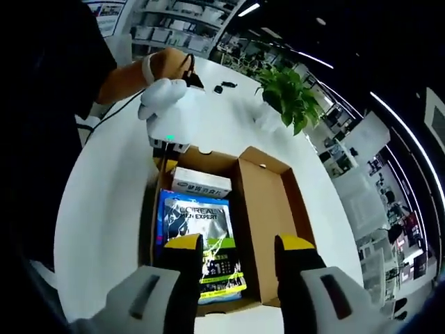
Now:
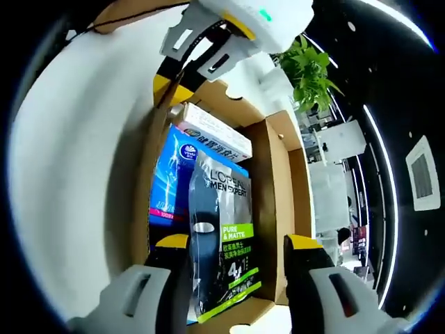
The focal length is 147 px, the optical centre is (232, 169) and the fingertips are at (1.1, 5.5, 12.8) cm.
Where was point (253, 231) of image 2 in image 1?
[235, 244]
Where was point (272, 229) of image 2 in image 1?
[249, 240]
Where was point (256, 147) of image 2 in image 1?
[237, 181]
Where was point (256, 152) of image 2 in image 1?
[237, 185]
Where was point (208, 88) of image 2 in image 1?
[186, 154]
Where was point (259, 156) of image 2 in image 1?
[238, 187]
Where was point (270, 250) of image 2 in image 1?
[249, 256]
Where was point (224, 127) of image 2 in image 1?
[203, 175]
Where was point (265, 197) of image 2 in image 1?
[242, 217]
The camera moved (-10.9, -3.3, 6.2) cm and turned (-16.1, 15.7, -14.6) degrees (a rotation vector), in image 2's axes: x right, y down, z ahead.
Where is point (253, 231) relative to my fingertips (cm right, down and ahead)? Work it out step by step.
Match in image 1: (235, 244)
Lens distortion: small
Corrected for the turn = (235, 244) rotated by (16.1, -15.7, 14.6) degrees = (182, 193)
Shift in x = 182 − 253 = -71 px
Pixels from centre = 182 − 232 = -50 px
Depth = (focal length × move right − pixels from centre × move ahead) / shift = (147 × (-10.9) − (-50) × 6.2) / (-71) = (-1602.3 − (-310)) / (-71) = -1292.3 / (-71) = 18.2 cm
Right of the camera ≈ 2.7 cm
Down from the camera ≈ 8.2 cm
Offset = (right, down, depth) − fingertips = (2.7, 8.2, 18.2) − (1.1, 5.5, 12.8) = (1.6, 2.7, 5.4) cm
Would closing now pinch that exact spot? no
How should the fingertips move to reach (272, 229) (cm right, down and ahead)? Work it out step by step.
Match in image 1: (249, 240)
Lens distortion: small
Corrected for the turn = (249, 240) rotated by (16.1, -15.7, 14.6) degrees = (197, 192)
Shift in x = 197 − 272 = -75 px
Pixels from centre = 197 − 232 = -35 px
Depth = (focal length × move right − pixels from centre × move ahead) / shift = (147 × (-10.9) − (-35) × 6.2) / (-75) = (-1602.3 − (-217)) / (-75) = -1385.3 / (-75) = 18.5 cm
Right of the camera ≈ 5.4 cm
Down from the camera ≈ 8.2 cm
Offset = (right, down, depth) − fingertips = (5.4, 8.2, 18.5) − (1.1, 5.5, 12.8) = (4.3, 2.7, 5.7) cm
Would closing now pinch that exact spot? no
